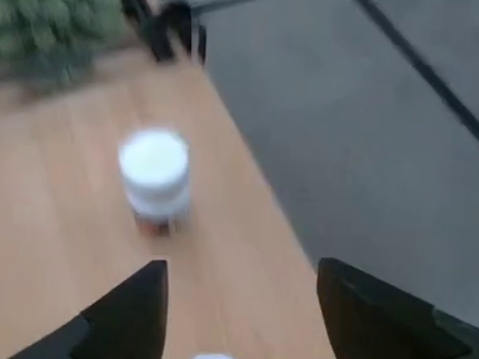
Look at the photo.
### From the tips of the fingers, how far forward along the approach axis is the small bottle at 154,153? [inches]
In the pointing direction, the distance still to close between the jaws and the small bottle at 154,153 is 3.9 in.

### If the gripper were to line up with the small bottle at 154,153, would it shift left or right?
Aligning the TCP with the small bottle at 154,153 requires a shift to the left.

